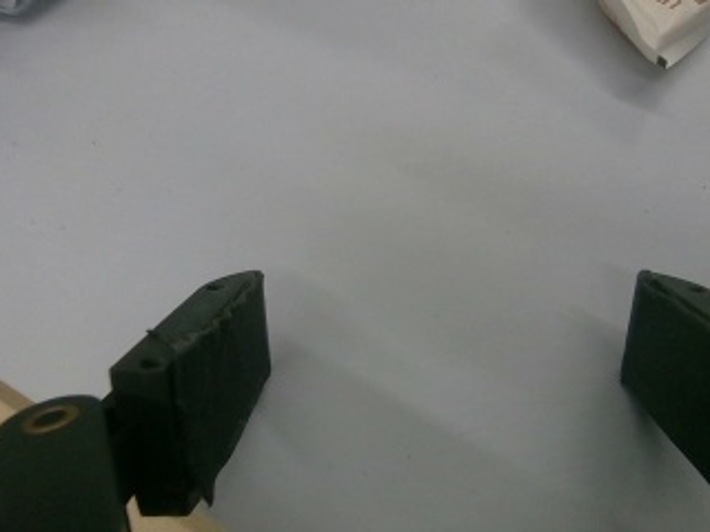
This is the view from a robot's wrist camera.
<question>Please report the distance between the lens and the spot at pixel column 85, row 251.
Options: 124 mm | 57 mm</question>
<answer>124 mm</answer>
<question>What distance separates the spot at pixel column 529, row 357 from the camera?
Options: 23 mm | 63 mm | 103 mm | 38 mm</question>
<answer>103 mm</answer>
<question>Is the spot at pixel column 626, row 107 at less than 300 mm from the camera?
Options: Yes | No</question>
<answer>Yes</answer>
